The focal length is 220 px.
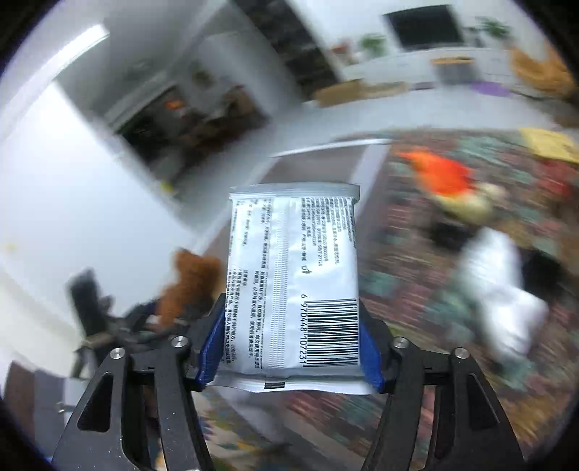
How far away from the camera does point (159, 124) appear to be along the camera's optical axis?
3.405m

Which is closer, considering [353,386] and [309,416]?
[353,386]

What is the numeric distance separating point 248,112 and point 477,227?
4415 mm

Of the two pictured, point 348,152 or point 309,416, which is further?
point 348,152

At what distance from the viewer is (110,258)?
49.49 inches

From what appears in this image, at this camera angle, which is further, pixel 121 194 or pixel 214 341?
pixel 121 194

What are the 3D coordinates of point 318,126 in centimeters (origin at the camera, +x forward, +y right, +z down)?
(240.1, 38.9, -134.9)

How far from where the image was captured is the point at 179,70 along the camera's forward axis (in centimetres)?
304.5

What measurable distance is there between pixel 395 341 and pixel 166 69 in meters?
5.007

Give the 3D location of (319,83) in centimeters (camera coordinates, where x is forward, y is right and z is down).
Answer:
(289.4, 53.1, -247.9)

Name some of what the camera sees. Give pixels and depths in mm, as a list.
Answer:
- white packet (293,279): 105 mm

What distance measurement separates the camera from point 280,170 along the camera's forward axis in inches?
23.89

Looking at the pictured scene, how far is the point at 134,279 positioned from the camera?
1.411 m

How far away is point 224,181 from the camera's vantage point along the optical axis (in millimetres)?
2755

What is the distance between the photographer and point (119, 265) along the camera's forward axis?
4.319ft

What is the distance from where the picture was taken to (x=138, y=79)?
2740 mm

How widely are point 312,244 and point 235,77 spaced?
4.561m

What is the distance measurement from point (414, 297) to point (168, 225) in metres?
1.710
